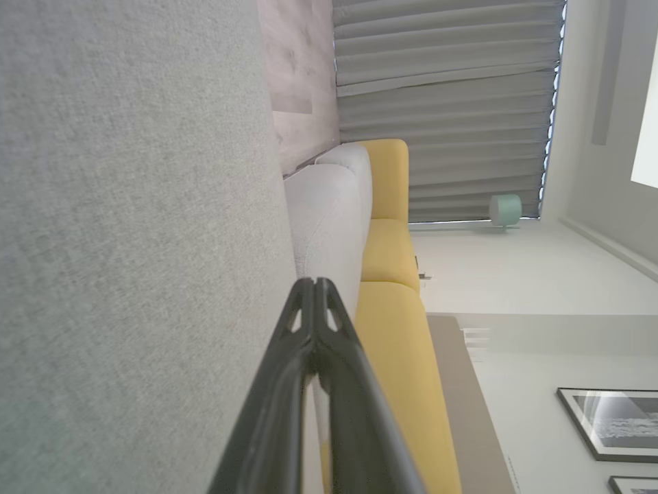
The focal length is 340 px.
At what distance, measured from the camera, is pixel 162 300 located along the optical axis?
15.2 cm

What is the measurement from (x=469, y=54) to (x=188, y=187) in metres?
3.734

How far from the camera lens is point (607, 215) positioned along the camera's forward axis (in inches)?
113.30

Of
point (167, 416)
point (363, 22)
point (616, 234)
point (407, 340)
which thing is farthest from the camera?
point (363, 22)

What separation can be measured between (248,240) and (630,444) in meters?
1.952

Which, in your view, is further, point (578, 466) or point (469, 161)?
point (469, 161)

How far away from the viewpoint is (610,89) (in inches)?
112.07

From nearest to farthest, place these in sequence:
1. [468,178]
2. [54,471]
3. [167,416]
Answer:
[54,471] < [167,416] < [468,178]

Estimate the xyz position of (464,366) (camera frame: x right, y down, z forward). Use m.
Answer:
(0.636, 0.564, 1.582)

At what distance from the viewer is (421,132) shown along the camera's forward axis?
3.470m

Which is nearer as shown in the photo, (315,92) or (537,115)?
(315,92)

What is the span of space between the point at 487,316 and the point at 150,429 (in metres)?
2.105

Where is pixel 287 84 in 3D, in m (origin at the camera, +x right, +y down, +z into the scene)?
(-0.206, -0.800, 1.671)

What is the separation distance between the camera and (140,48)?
0.146 m

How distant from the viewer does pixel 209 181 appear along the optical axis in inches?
7.80

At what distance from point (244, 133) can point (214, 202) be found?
0.264ft

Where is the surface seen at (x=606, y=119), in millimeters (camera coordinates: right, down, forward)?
(2336, -1079, 2899)

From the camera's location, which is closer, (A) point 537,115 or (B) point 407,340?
(B) point 407,340

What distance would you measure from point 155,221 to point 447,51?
3.725 meters

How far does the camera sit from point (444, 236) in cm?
332.9

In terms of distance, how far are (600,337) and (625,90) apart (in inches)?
80.29

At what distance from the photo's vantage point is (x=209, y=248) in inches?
7.64

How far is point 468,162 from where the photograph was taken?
11.521 feet
